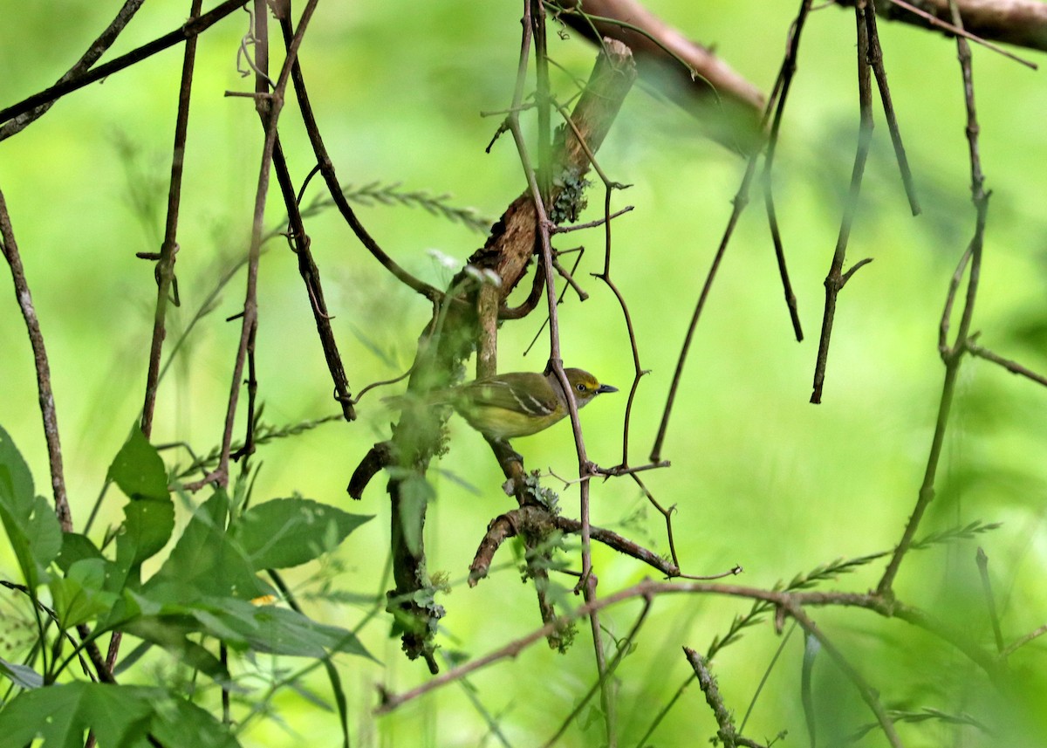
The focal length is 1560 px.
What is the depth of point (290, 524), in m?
0.973
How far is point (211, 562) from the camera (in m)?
0.969
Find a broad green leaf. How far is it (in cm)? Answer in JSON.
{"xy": [242, 631], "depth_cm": 94.8}
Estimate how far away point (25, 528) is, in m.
0.943
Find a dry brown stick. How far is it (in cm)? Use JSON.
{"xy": [715, 590], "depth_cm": 87.9}
